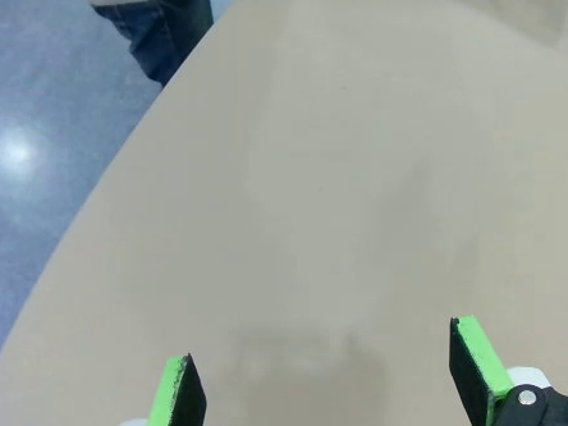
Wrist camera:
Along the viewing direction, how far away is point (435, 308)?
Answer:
Approx. 42.4 cm
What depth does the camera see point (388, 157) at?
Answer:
Approx. 47.2 cm
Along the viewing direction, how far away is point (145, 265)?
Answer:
Approx. 45.2 cm
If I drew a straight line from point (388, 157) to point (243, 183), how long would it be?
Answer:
Approx. 15.3 cm
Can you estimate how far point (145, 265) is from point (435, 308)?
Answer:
Approx. 29.1 cm
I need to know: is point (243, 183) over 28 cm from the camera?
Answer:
Yes
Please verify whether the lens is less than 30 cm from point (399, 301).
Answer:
No
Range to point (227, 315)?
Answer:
Approx. 43.3 cm
